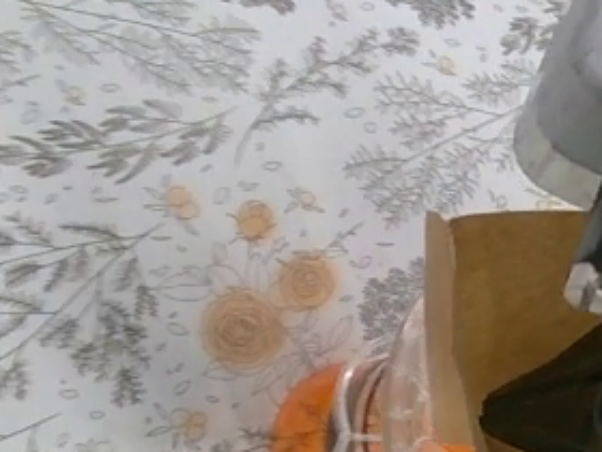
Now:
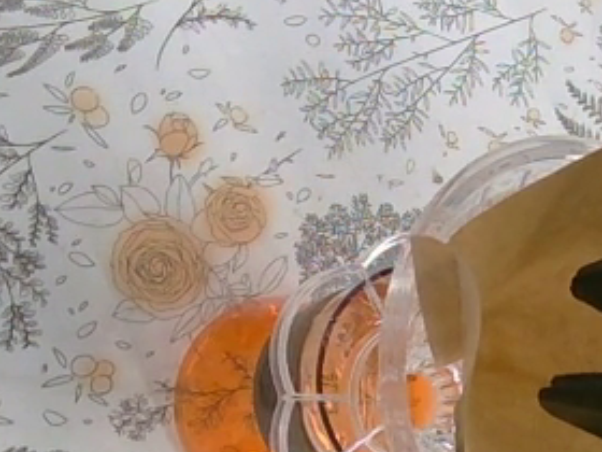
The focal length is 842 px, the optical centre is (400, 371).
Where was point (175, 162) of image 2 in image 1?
[253, 242]
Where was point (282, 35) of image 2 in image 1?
[343, 126]
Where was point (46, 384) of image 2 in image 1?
[149, 433]
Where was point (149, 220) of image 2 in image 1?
[232, 293]
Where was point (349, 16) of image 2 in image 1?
[402, 103]
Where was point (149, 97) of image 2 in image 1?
[230, 190]
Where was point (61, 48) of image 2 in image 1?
[158, 156]
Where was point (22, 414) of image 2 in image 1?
out of view
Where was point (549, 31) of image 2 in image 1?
hidden
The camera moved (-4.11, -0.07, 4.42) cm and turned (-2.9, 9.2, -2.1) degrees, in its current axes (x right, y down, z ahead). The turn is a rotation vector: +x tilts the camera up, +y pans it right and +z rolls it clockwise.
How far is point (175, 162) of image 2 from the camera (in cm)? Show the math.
Same point in image 1: (253, 242)
Lens distortion: small
Corrected for the turn = (253, 242) rotated by (2.9, -9.2, 2.1) degrees = (112, 183)
Disparity in x = 112 − 175 = -63 px
Pixels from centre = 112 − 400 = -288 px
Depth = (focal length × move right − pixels from centre × move ahead) ÷ disparity = (842 × (-4.11) − (-288) × 4.42) ÷ (-63) = (-3460.62 − (-1272.96)) ÷ (-63) = -2187.66 ÷ (-63) = 34.7 cm
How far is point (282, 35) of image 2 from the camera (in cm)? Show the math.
Same point in image 1: (343, 126)
Lens distortion: small
Corrected for the turn = (343, 126) rotated by (2.9, -9.2, 2.1) degrees = (213, 68)
Disparity in x = 213 − 282 = -69 px
Pixels from centre = 213 − 400 = -187 px
Depth = (focal length × move right − pixels from centre × move ahead) ÷ disparity = (842 × (-4.11) − (-187) × 4.42) ÷ (-69) = (-3460.62 − (-826.54)) ÷ (-69) = -2634.08 ÷ (-69) = 38.2 cm
